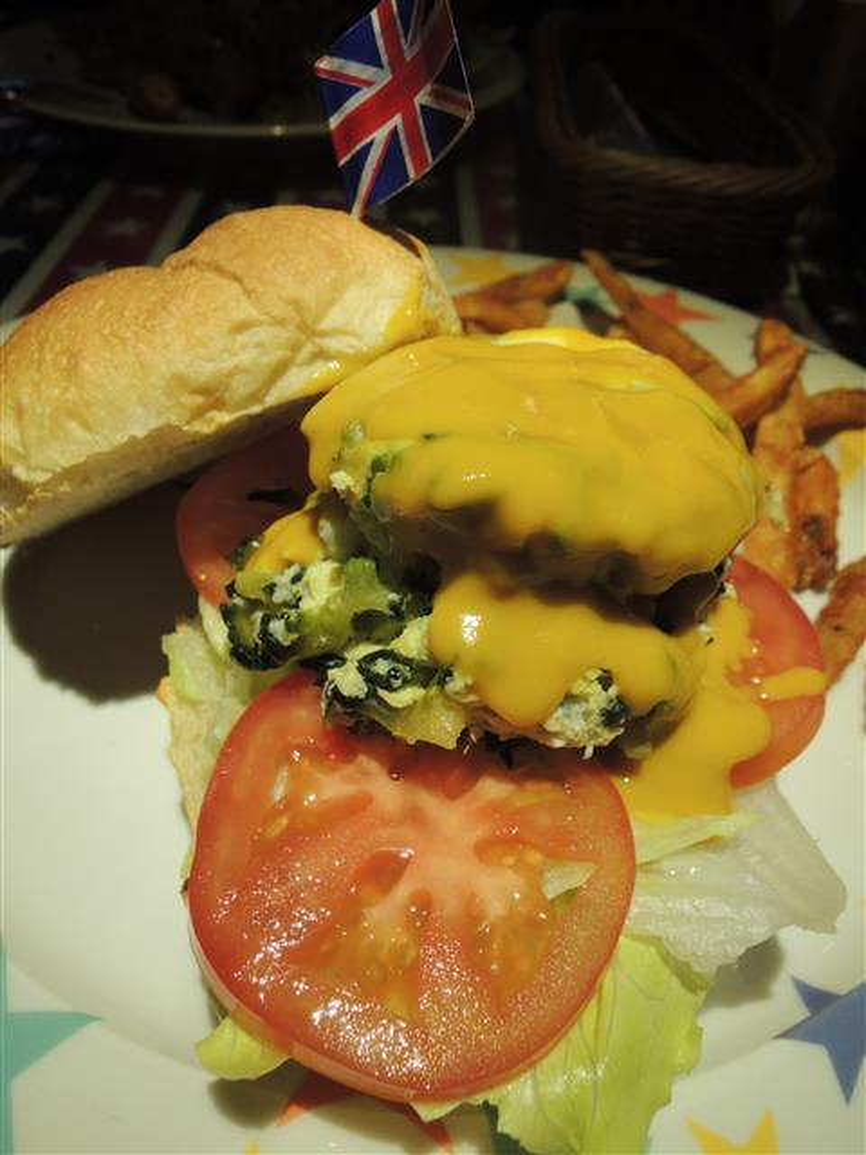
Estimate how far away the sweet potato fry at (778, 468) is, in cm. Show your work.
Edge pixels: (782, 324), (770, 574)
True span: about 7.0 cm
Apparent span = sqrt((782 - 770)^2 + (574 - 324)^2) = 250 px
Focal length: about 800 px
Distance = focal length * true span / apparent span = 800 * 7.0 / 250 = 22.4 cm
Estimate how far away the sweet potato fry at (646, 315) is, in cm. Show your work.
Edge pixels: (581, 255), (730, 386)
True span: about 6.5 cm
Apparent span = sqrt((730 - 581)^2 + (386 - 255)^2) = 198 px
Distance = focal length * true span / apparent span = 800 * 6.5 / 198 = 26.3 cm
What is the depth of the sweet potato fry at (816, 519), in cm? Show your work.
Edge pixels: (812, 447), (812, 589)
True span: about 3.7 cm
Apparent span = 589 - 447 = 142 px
Distance = focal length * true span / apparent span = 800 * 3.7 / 142 = 20.8 cm
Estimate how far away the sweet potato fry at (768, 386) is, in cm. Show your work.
Edge pixels: (728, 413), (806, 347)
True span: about 2.9 cm
Apparent span = sqrt((806 - 728)^2 + (413 - 347)^2) = 102 px
Distance = focal length * true span / apparent span = 800 * 2.9 / 102 = 22.7 cm
